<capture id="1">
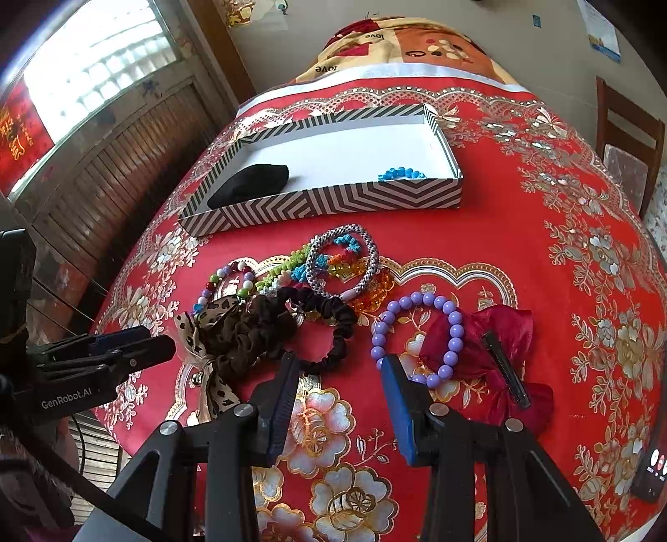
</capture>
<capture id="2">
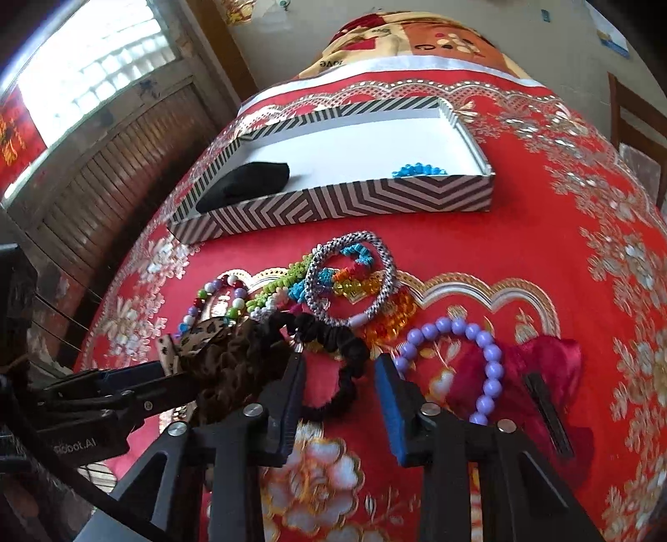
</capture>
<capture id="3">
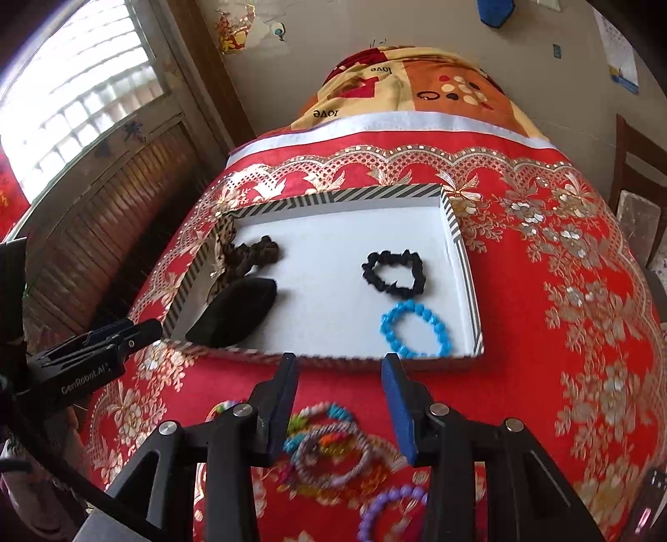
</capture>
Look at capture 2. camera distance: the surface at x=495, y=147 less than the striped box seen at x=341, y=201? nope
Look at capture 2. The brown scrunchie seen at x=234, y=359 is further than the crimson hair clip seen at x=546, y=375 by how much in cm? 5.5 centimetres
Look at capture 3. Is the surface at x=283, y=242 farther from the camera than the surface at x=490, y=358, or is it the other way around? the surface at x=283, y=242
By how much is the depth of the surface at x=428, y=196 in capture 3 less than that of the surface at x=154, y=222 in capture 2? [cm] 6.8 centimetres
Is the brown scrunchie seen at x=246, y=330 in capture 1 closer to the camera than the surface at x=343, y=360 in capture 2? nope
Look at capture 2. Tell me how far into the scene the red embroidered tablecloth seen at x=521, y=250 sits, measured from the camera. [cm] 15.2 centimetres
